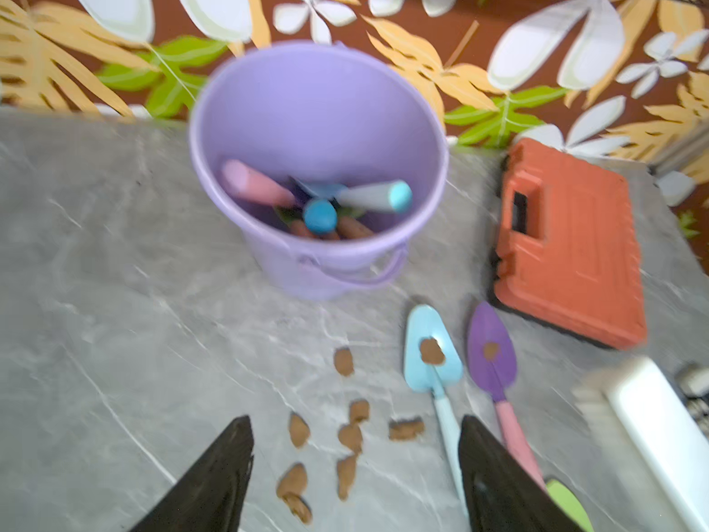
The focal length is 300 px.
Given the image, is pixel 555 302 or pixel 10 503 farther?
pixel 555 302

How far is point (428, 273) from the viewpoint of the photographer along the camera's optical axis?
0.42m

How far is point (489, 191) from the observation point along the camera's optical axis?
497 mm

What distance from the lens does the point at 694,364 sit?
1.432 feet

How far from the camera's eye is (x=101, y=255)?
351mm

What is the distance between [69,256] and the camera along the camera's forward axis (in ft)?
1.13

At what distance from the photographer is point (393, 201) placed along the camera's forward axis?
255 millimetres

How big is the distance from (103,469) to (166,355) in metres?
0.10

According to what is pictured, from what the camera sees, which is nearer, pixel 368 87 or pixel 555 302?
pixel 368 87

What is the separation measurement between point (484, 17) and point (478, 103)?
12.4 centimetres

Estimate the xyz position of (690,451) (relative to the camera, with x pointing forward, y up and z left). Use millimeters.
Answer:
(132, -75, -145)

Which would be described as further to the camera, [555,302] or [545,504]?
[555,302]

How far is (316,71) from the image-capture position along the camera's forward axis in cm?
29.4

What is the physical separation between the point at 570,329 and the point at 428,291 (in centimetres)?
19.5

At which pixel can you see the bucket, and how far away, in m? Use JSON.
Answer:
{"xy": [320, 104], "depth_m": 0.316}

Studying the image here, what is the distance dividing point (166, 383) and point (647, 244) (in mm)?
733

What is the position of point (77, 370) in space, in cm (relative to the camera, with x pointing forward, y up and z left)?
(30.5, -9.8, 27.9)

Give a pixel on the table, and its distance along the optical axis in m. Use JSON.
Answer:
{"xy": [63, 325], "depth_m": 0.318}

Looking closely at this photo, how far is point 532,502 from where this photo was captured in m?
0.06
